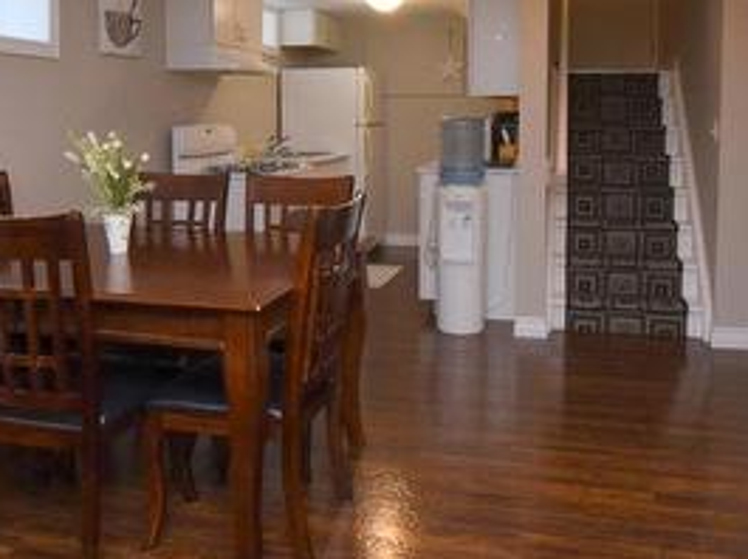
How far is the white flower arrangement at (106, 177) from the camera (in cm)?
291.2
